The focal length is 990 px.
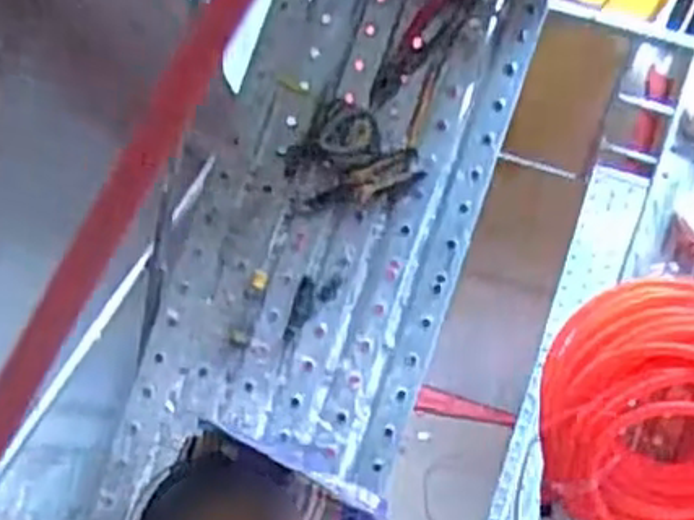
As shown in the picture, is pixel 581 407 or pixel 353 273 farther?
pixel 581 407

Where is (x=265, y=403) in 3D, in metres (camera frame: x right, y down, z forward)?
(-0.113, 0.204, 1.396)

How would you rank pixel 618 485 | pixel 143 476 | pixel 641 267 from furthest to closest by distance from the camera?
pixel 641 267 → pixel 618 485 → pixel 143 476

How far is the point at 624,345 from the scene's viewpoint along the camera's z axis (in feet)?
5.17

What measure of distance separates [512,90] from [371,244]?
0.31 meters

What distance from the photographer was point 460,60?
4.919 feet

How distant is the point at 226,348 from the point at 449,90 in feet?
1.63

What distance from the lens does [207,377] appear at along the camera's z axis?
141.2 cm

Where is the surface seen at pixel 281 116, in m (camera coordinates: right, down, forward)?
(-0.095, -0.211, 1.511)

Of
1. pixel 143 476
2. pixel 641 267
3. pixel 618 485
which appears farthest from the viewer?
pixel 641 267

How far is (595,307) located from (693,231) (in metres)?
0.29

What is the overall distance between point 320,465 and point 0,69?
159.3 centimetres

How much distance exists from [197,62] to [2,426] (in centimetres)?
19.5

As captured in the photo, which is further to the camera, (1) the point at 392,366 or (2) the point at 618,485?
(2) the point at 618,485

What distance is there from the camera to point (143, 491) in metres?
1.37

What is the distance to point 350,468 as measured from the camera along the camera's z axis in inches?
53.32

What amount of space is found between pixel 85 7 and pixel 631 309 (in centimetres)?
158.9

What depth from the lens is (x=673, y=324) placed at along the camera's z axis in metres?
1.58

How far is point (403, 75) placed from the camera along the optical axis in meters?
1.51

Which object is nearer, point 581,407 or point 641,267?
point 581,407

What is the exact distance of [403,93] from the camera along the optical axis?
4.912 ft

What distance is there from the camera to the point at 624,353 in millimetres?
1573

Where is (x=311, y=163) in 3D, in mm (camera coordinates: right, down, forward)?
(-51, -139, 1479)
